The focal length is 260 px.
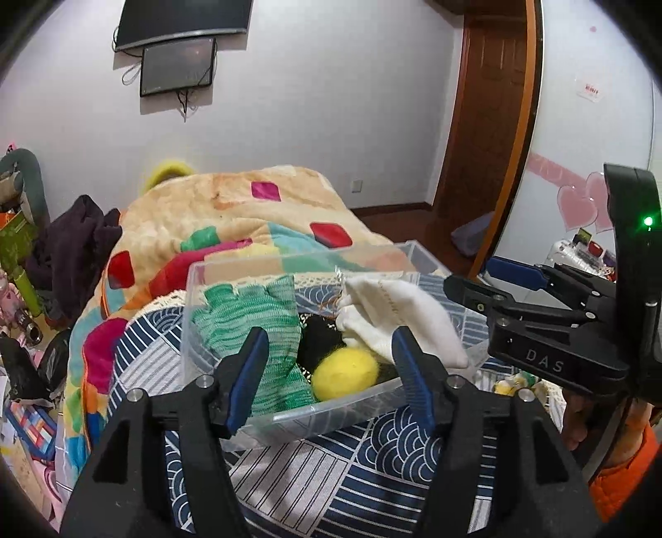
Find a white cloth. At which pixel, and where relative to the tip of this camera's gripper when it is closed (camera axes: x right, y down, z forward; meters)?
[410,319], offset (0.054, 0.000, 0.036)

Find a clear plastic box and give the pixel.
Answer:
(232,269)

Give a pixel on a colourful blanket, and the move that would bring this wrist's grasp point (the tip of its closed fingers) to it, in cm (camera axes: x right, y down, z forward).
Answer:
(232, 219), offset (-22.3, -14.2, 40.3)

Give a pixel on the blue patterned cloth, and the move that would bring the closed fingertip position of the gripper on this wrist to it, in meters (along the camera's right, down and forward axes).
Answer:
(331,476), offset (0.000, 0.120, 0.011)

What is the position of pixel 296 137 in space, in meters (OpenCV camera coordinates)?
(-0.219, -0.794, 1.394)

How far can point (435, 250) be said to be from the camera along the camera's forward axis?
1.710 meters

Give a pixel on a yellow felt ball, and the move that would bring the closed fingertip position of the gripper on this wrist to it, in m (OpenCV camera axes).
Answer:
[346, 373], offset (0.009, 0.032, 0.021)

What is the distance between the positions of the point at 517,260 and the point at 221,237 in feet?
4.273

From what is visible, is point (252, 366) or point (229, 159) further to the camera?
point (229, 159)

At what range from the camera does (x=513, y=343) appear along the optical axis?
0.093 meters

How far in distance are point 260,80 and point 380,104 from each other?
2.766 feet

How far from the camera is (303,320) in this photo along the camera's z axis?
7.79 inches

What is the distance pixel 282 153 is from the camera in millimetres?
1416

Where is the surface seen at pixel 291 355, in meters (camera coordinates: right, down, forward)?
(-0.028, 0.060, 0.165)

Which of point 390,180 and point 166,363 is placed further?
point 390,180

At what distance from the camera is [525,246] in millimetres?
996

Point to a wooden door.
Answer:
[488, 104]

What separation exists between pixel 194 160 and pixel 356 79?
3.655ft

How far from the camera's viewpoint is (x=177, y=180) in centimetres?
63.2

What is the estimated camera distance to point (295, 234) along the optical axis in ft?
1.634

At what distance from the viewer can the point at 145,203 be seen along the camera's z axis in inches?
22.28

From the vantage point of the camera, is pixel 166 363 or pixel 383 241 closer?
pixel 166 363

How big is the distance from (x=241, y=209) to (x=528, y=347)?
2.004ft
